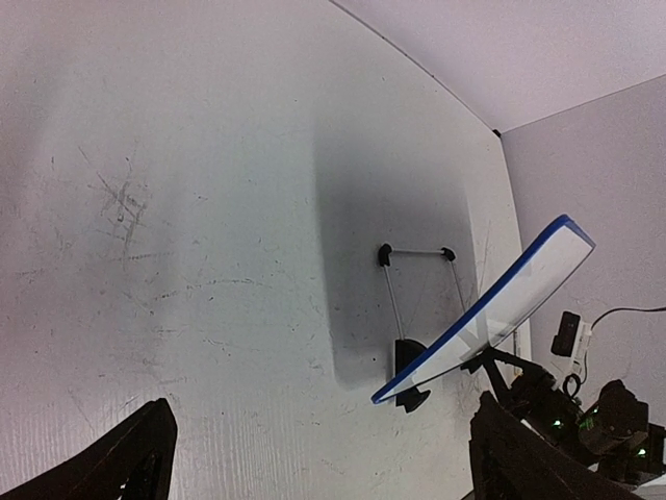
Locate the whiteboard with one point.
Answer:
(520, 298)

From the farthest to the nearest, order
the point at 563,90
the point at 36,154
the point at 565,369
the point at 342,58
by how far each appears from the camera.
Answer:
the point at 563,90 > the point at 342,58 > the point at 565,369 > the point at 36,154

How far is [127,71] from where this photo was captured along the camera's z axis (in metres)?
0.223

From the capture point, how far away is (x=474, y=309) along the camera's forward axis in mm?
209

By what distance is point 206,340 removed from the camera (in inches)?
9.01

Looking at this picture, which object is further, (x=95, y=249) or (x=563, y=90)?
(x=563, y=90)

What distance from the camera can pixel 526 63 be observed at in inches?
22.22

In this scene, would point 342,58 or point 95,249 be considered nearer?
point 95,249

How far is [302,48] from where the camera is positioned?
36.2 centimetres

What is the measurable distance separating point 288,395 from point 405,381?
0.301ft

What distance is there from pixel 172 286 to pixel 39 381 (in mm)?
110

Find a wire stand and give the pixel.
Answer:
(416,253)

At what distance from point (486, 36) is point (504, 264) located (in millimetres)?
424

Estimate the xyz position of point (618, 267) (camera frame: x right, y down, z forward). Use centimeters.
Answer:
(61.4, 4.9, 56.2)

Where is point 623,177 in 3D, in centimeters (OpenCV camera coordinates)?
(65.2, -14.3, 57.0)

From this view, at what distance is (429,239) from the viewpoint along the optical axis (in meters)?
0.442

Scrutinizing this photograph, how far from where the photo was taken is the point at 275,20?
1.131ft

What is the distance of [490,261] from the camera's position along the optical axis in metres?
0.568

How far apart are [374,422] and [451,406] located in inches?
6.06
